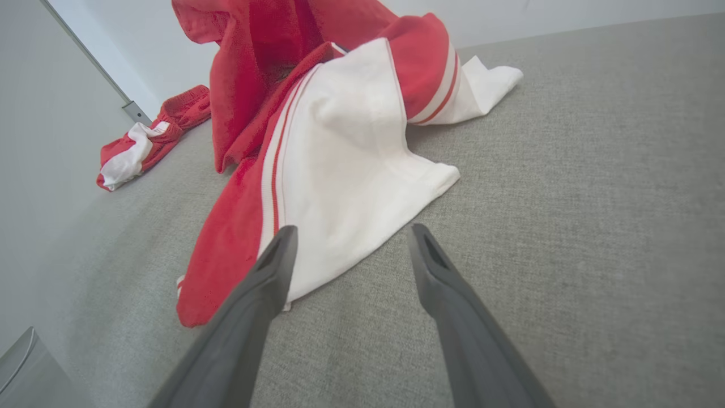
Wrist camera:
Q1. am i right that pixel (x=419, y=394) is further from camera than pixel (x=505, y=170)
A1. No.

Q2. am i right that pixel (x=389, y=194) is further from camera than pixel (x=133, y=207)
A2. No.

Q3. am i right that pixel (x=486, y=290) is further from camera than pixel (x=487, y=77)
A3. No.

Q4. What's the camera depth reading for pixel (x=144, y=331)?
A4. 7.5 inches.

